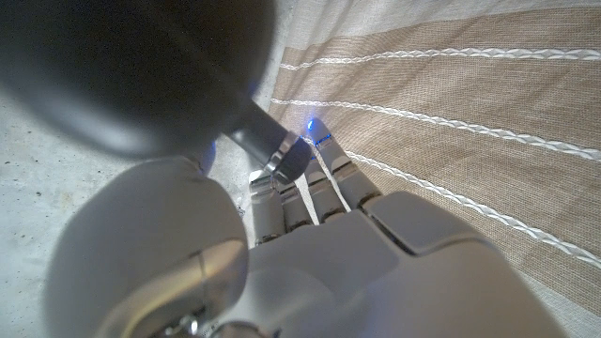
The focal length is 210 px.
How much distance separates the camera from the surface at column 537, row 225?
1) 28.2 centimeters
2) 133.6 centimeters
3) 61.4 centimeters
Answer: 1)
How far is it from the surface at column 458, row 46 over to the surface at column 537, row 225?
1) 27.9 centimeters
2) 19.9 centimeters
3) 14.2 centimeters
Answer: 1)
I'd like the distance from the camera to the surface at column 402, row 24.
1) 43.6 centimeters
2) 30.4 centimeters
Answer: 1)
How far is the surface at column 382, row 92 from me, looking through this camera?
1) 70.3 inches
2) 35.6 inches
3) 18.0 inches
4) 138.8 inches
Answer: 3)
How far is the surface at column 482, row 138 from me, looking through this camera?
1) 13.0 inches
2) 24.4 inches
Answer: 1)
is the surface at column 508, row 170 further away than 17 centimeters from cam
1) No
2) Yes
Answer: 2)
